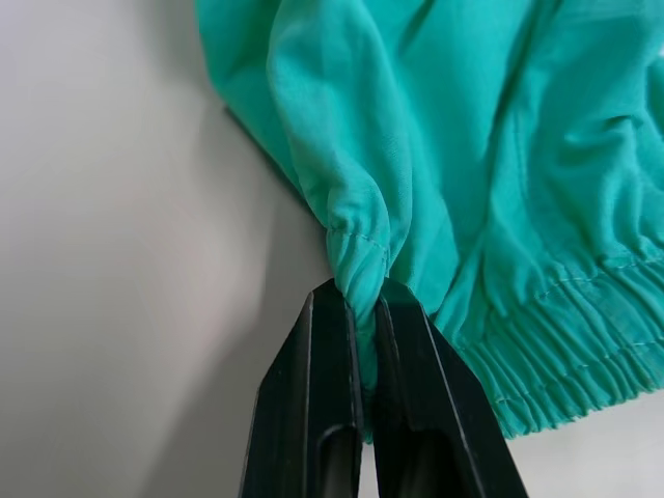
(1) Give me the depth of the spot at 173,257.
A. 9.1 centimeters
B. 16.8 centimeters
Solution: A.
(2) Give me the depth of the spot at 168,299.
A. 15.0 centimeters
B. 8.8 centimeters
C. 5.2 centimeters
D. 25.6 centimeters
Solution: B.
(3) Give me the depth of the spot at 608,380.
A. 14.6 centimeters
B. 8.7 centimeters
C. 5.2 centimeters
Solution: B.
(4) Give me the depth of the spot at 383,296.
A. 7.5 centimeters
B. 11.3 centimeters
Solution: A.
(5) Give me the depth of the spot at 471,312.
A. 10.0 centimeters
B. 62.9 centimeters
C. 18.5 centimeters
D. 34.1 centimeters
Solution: A.
